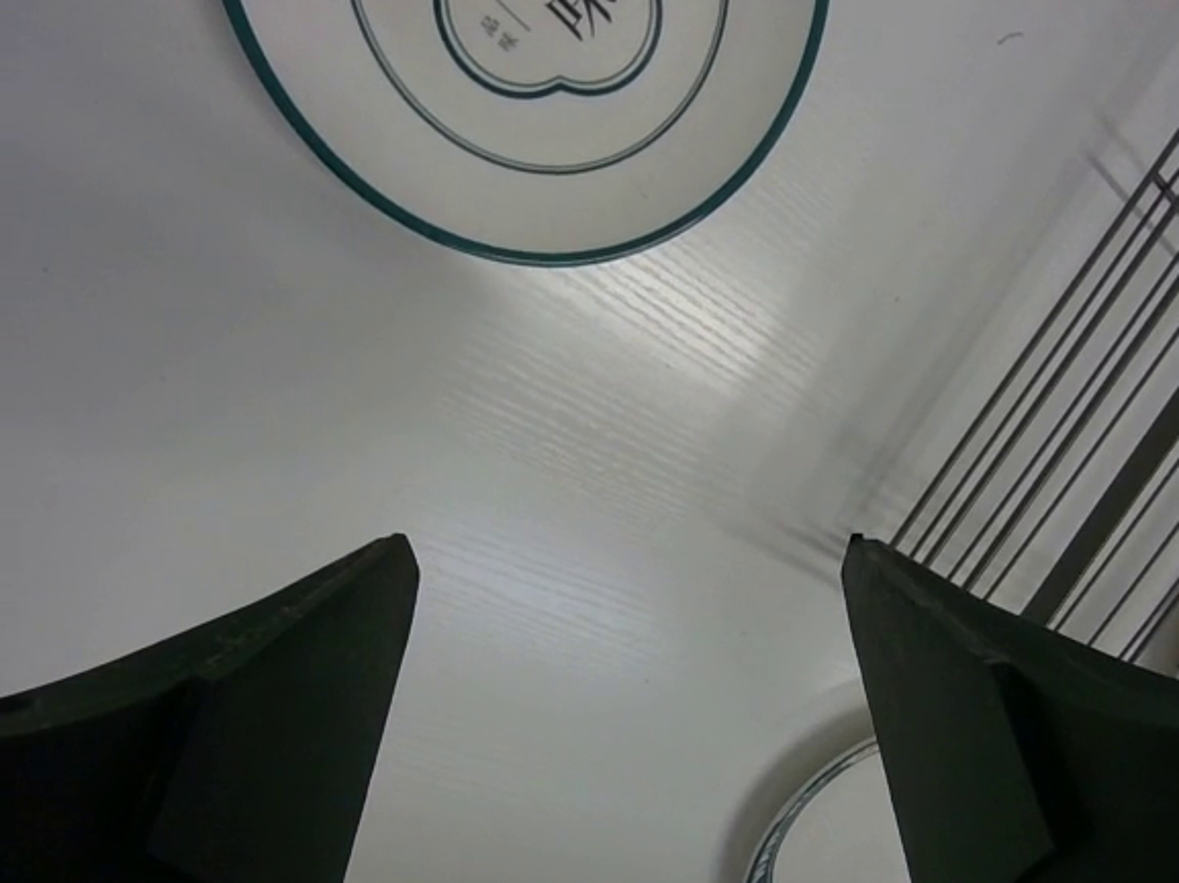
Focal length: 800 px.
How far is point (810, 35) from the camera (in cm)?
26.5
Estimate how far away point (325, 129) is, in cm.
23.1
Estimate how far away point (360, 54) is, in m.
0.228
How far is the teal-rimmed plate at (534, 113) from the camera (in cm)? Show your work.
Real size: about 15.8 cm
Opposite edges: (283, 113), (791, 113)
Size in pixels = 791 - 283 = 508 px
Depth = focal length * real size / size in pixels = 800 * 15.8 / 508 = 24.9 cm
